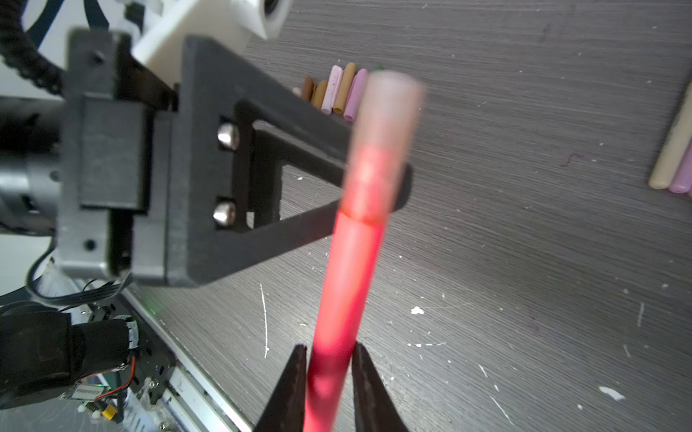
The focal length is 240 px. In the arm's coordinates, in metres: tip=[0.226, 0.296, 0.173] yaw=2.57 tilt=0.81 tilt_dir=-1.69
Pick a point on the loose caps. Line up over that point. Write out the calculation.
Loose caps: pixel (335, 88)
Where the gripper would land: (329, 356)
Gap right in the image ~ -0.055 m, ignoring height (the point only appears right of the landing spot because of the viewpoint)
Gap up in the image ~ 0.245 m
Image right, in the arm's axes = (cos(yaw), sin(yaw)) = (cos(2.57), sin(2.57)) = (-0.841, 0.541)
Image up, in the arm's axes = (-sin(yaw), cos(yaw)) = (-0.541, -0.841)
Move = gap right * image right + gap up * image up = -0.055 * (-0.841, 0.541) + 0.245 * (-0.541, -0.841) = (-0.086, -0.236) m
New position = tip + move = (0.226, 0.296) + (-0.086, -0.236) = (0.140, 0.060) m
Length of the move = sqrt((-0.086)**2 + (-0.236)**2) = 0.251 m
Lined up already (within 0.02 m)? 0.251 >= 0.02, so no
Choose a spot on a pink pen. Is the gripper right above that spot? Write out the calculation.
Pink pen: pixel (348, 280)
Where the gripper would land: (329, 356)
Gap right in the image ~ 0.015 m
Gap up in the image ~ 0.026 m
Image right, in the arm's axes = (cos(yaw), sin(yaw)) = (cos(2.57), sin(2.57)) = (-0.841, 0.541)
Image up, in the arm's axes = (-sin(yaw), cos(yaw)) = (-0.541, -0.841)
Move = gap right * image right + gap up * image up = 0.015 * (-0.841, 0.541) + 0.026 * (-0.541, -0.841) = (-0.027, -0.014) m
New position = tip + move = (0.226, 0.296) + (-0.027, -0.014) = (0.199, 0.282) m
Length of the move = sqrt((-0.027)**2 + (-0.014)**2) = 0.030 m
Lined up (within 0.02 m)? 0.030 >= 0.02, so no
